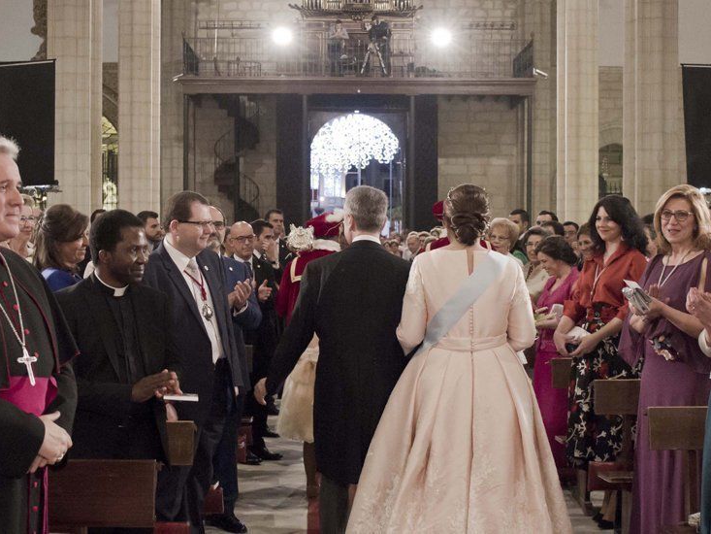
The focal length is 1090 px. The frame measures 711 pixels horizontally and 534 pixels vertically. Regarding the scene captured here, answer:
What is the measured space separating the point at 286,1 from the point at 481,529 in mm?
23335

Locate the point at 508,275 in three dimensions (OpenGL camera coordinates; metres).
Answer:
(0.64, -0.03, -4.52)

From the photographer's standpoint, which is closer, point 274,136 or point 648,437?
point 648,437

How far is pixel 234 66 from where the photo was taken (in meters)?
25.8

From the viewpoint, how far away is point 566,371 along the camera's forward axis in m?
6.68

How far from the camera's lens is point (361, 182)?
25.4 metres

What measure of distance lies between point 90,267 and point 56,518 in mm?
2944

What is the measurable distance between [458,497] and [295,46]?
22317 millimetres

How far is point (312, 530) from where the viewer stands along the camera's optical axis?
18.7 ft

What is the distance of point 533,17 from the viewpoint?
25.3 metres

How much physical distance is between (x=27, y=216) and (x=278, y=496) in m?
2.55

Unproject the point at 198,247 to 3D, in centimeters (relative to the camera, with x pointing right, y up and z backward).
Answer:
(-75, 9, -519)

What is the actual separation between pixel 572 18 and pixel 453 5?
8337mm

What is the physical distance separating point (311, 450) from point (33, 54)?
59.3ft

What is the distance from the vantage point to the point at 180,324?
5.07 m

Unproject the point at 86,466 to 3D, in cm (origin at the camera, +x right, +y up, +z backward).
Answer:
(-89, -66, -361)

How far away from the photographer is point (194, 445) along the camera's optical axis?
4596 millimetres

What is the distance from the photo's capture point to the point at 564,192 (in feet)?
59.8

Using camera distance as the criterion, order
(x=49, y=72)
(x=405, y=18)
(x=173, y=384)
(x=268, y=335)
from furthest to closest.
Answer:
(x=405, y=18), (x=49, y=72), (x=268, y=335), (x=173, y=384)

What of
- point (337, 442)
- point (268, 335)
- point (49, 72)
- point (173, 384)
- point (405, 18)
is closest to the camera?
point (173, 384)

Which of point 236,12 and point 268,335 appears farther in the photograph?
point 236,12

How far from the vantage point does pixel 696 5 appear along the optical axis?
22.2 meters

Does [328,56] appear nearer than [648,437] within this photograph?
No
